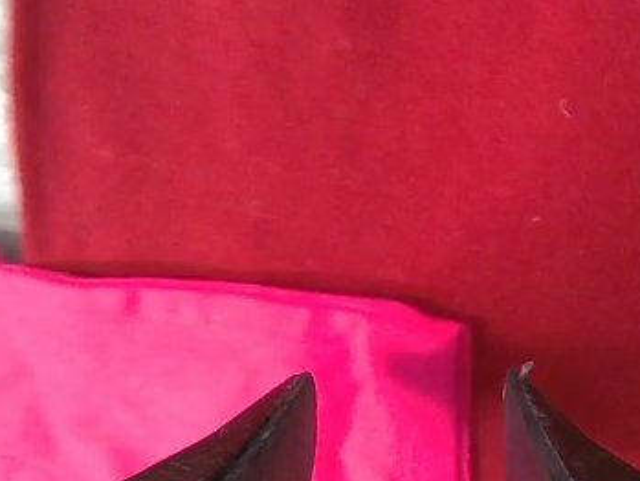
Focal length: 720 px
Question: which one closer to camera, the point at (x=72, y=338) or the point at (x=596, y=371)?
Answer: The point at (x=596, y=371)

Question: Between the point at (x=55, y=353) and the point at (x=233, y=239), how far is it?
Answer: 7.4 cm

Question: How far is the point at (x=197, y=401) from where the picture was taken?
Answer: 20.1 cm

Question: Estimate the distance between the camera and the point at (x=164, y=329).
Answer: 19.7 cm

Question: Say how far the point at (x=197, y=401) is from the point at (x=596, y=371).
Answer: 10.8 cm

